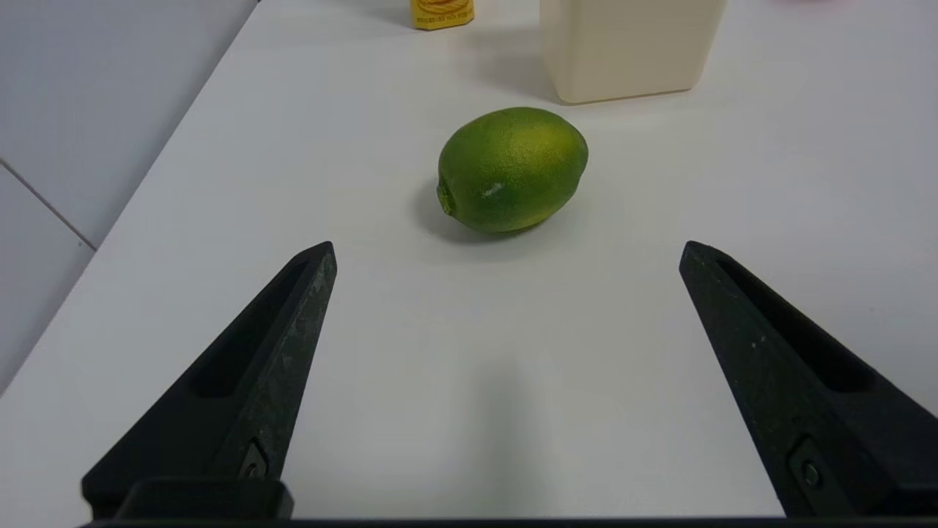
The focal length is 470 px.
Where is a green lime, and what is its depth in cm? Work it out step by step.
Location: (513, 170)
Edges: (438, 169), (583, 169)
Span in pixels = 583 - 438 = 145 px
True span: about 8.3 cm
Distance from the camera = focal length * true span / span in pixels = 470 * 8.3 / 145 = 26.9 cm
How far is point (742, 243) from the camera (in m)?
0.273
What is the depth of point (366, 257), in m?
0.292
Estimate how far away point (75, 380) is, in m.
0.256
